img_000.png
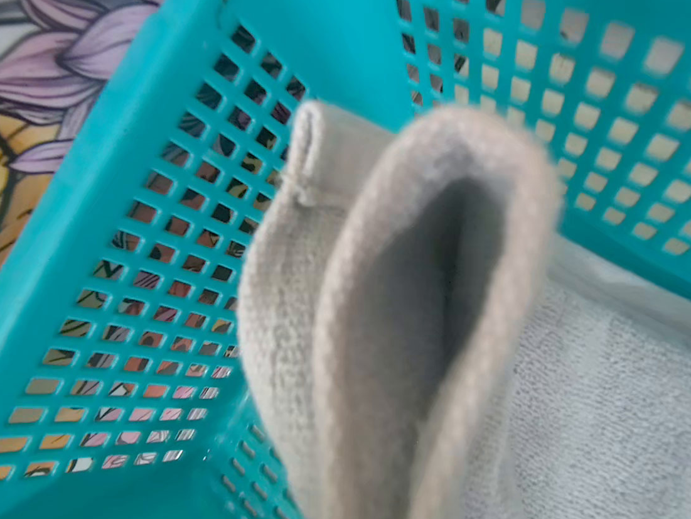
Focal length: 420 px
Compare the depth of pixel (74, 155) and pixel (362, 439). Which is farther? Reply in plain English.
I'd go with pixel (74, 155).

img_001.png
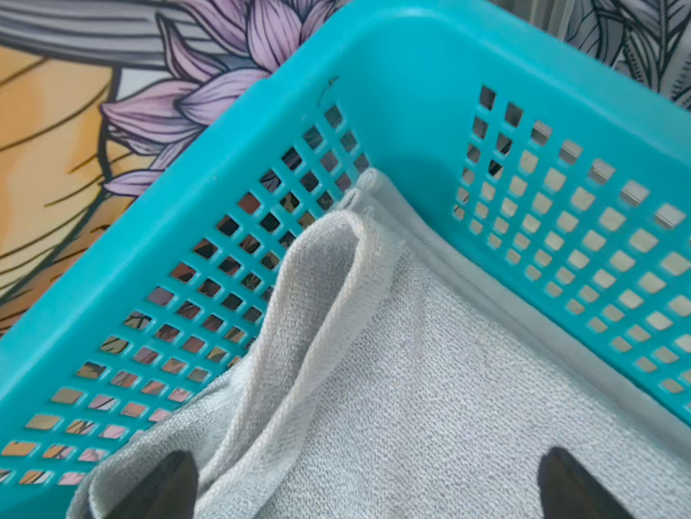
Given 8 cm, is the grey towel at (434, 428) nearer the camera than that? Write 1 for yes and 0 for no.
0

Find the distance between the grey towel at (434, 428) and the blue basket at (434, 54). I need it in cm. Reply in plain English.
approx 14.0 cm

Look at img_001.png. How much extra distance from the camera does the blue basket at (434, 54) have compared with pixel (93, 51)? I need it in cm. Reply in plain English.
3.6 cm behind.

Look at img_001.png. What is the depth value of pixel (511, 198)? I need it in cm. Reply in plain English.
It's roughly 16.1 cm from the lens.

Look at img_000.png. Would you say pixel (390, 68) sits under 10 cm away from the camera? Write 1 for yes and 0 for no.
0

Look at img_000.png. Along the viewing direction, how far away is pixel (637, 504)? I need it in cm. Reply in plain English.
The depth is 14.2 cm.

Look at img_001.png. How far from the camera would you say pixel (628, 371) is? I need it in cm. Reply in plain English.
Looks like 17.3 cm.

